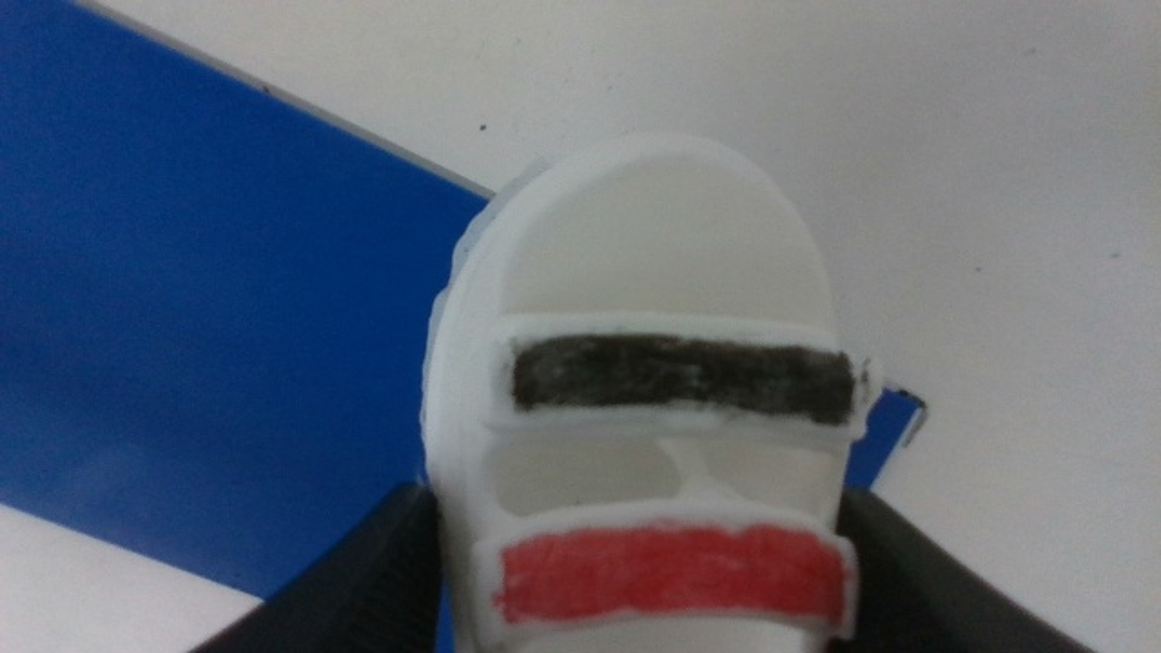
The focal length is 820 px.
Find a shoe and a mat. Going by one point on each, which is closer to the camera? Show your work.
Shoe: pixel (655, 272), depth ≈ 10.2 cm
Mat: pixel (164, 311), depth ≈ 17.3 cm
Compare the depths: 10.2 < 17.3
Answer: shoe
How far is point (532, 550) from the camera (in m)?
0.090
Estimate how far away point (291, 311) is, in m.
0.174
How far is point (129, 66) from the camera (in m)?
0.164
